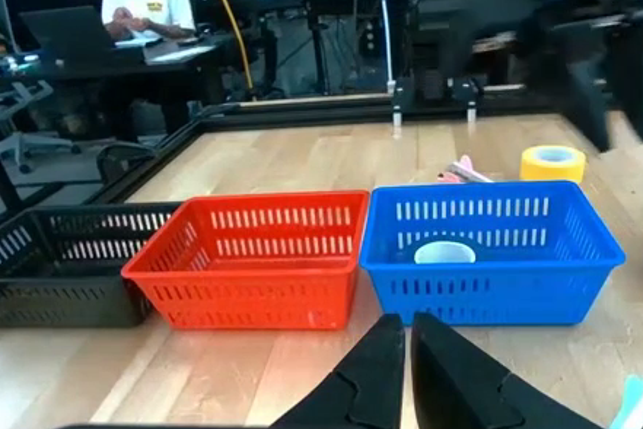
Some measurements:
Q1. Looking from the gripper camera, is the black basket near (53,245) or the red basket near (254,289) the one closer to the fingertips? Format: JSON
A1. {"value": "red basket"}

Q2. Which lateral side of the fingertips, as seen in the photo, is the yellow tape roll on? Format: JSON
A2. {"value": "right"}

Q3. Is the blue basket near (528,223) located up or down from the red basket near (254,289), as seen in the picture? Format: JSON
A3. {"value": "up"}

Q4. Answer right or left: where is the blue basket near (528,223) relative to the red basket near (254,289) in the photo? Format: JSON
A4. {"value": "right"}

Q5. compared to the red basket near (254,289), is the yellow tape roll closer to or farther from the camera? Format: JSON
A5. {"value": "farther"}

Q6. Which direction on screen, down or up, brings the black basket near (53,245) to the yellow tape roll? Format: JSON
A6. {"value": "up"}

